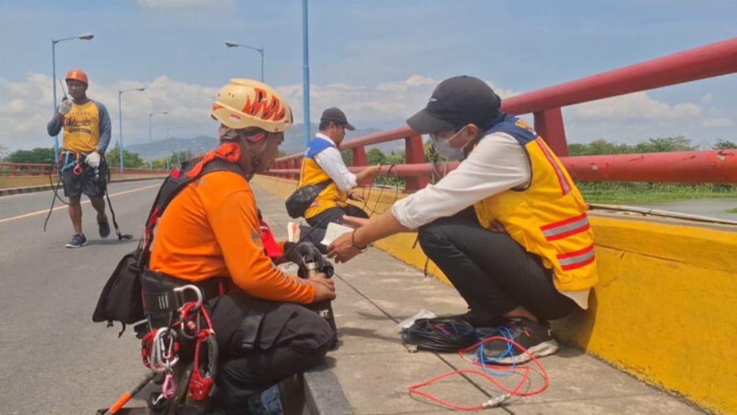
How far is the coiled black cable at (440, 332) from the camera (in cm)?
331.1
